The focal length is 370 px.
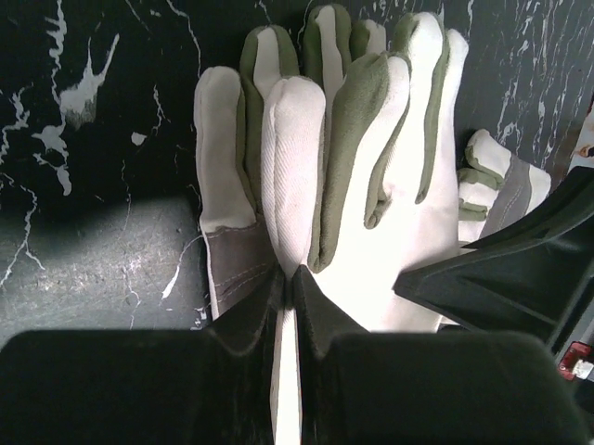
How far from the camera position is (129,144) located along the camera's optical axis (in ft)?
0.498

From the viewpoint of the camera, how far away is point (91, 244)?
15.4 cm

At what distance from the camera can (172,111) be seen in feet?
0.520

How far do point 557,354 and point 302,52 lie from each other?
0.196 m

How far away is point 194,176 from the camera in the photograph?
0.572 feet

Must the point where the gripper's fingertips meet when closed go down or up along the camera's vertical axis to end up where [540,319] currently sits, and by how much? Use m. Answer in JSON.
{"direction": "down", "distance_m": 0.029}

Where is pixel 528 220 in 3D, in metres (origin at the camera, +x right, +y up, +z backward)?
(0.134, 0.003, -0.202)

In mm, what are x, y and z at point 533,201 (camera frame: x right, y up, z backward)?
(299, 30, -442)

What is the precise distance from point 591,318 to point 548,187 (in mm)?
378

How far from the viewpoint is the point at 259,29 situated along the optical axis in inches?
6.29

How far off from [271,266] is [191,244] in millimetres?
60

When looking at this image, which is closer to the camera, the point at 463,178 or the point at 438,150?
the point at 438,150

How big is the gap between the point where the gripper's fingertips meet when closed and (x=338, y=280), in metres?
0.033

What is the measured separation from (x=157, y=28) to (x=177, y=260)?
103mm

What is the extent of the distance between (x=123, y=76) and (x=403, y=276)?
17.0cm

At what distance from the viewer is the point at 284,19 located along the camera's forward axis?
0.178 m

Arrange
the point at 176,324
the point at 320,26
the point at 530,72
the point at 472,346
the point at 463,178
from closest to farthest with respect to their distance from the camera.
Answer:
1. the point at 472,346
2. the point at 320,26
3. the point at 176,324
4. the point at 463,178
5. the point at 530,72

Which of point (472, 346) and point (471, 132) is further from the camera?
point (471, 132)

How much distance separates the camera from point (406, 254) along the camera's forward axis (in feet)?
0.655

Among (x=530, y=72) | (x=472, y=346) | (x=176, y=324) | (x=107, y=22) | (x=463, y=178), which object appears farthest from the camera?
(x=530, y=72)

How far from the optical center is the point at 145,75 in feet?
0.484

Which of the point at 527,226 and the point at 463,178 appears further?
the point at 463,178

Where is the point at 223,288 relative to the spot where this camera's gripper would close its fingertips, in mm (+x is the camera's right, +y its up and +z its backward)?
(-27, -7, -1)

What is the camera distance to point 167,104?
0.156 m

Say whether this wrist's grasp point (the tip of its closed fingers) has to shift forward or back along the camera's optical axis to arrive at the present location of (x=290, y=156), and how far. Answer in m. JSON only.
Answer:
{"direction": "back", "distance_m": 0.036}

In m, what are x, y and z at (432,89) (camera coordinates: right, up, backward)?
(0.060, 0.057, -0.152)

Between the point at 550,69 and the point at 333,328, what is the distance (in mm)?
463
